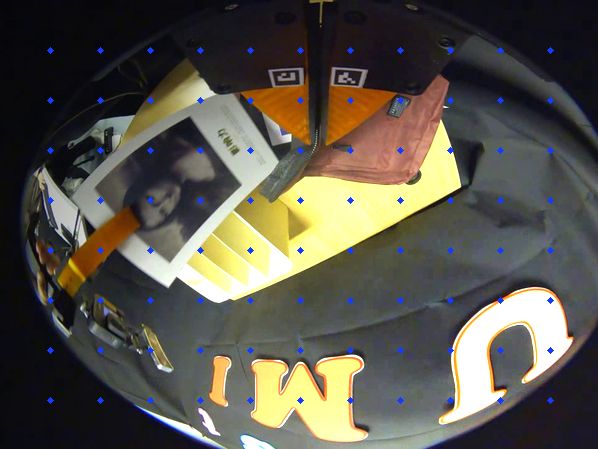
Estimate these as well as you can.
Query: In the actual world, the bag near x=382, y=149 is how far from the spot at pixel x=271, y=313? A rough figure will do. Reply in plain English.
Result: Roughly 63 cm in a straight line.
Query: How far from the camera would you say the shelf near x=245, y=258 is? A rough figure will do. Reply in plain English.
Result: I'd estimate 43 cm.
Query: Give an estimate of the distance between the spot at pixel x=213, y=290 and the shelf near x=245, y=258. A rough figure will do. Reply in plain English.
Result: Somewhere around 21 cm.
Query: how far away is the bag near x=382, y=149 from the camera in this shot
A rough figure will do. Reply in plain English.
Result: Estimated at 30 cm.
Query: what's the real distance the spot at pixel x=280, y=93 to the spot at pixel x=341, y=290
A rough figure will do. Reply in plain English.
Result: Just about 52 cm.
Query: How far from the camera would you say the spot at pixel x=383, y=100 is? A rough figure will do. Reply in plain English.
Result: The depth is 7 cm.
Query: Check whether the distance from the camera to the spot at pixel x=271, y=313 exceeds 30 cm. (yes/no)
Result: yes
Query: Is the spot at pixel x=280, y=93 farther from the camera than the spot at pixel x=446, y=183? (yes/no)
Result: no
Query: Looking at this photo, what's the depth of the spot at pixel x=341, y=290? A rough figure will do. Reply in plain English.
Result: The camera is 50 cm from the spot at pixel x=341, y=290.
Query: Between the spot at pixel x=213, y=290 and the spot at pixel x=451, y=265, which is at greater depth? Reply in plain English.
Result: Probably the spot at pixel x=213, y=290.
